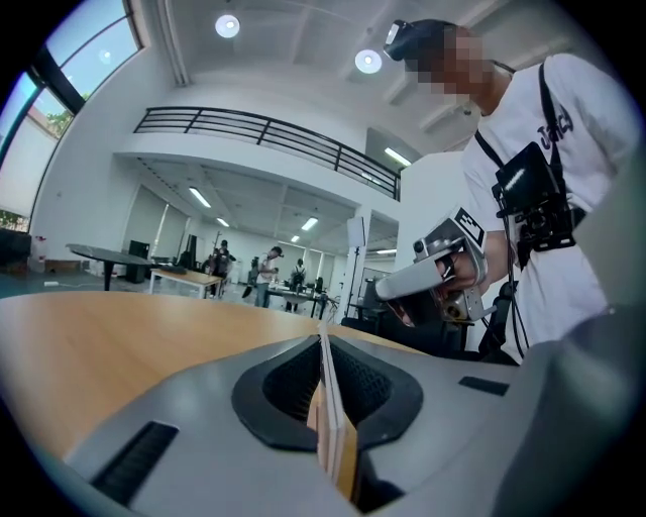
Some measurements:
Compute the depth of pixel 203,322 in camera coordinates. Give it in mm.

The camera is 313 mm from pixel 203,322.

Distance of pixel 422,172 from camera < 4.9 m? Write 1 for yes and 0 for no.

1

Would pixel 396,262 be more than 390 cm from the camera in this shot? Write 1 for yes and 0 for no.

0

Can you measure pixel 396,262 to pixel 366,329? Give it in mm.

Somewhere around 1811 mm.

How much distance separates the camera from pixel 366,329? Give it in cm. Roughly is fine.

The camera is 132 cm from pixel 366,329.

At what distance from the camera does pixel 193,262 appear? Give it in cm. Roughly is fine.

Its depth is about 493 cm.

